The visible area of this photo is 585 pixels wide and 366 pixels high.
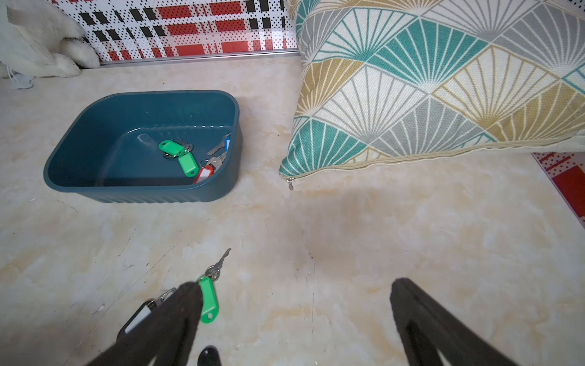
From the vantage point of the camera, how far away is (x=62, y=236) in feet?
0.954

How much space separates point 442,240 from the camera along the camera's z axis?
0.885 ft

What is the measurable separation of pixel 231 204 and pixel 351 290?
7.67 inches

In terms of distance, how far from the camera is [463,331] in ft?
0.217

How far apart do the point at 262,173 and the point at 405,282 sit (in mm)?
265

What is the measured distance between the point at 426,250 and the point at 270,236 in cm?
20.4

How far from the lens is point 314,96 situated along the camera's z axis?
0.771ft

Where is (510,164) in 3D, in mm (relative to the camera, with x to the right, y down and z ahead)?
(336, -22, 318)

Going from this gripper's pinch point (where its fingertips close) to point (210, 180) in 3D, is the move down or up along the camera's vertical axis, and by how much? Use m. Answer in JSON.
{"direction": "up", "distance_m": 0.051}

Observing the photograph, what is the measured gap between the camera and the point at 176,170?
33.2cm

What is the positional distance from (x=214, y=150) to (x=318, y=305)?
0.268 m

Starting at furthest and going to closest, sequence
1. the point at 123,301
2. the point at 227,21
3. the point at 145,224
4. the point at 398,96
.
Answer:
the point at 227,21 → the point at 145,224 → the point at 123,301 → the point at 398,96

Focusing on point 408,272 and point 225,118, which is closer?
point 408,272

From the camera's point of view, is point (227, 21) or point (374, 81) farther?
point (227, 21)

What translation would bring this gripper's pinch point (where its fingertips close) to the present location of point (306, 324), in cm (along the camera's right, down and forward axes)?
(1.3, 10.2, 13.7)

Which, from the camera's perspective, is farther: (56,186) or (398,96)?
(56,186)

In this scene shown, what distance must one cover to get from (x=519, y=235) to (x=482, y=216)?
4.4 cm

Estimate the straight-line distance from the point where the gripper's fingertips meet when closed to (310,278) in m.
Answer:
0.173

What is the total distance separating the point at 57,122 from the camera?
1.311ft

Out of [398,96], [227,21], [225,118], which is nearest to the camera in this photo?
[398,96]

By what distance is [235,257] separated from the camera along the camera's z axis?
0.884ft

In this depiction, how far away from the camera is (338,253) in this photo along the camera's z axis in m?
0.267

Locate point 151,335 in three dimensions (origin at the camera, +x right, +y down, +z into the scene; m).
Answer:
(-0.048, 0.049, 0.069)

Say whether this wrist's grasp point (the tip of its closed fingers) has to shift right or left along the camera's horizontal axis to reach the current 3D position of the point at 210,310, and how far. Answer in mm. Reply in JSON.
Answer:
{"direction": "left", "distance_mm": 99}

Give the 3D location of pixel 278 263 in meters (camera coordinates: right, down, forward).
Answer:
(-0.021, 0.100, 0.264)

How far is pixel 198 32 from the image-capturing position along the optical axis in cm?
49.9

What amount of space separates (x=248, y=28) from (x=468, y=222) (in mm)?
572
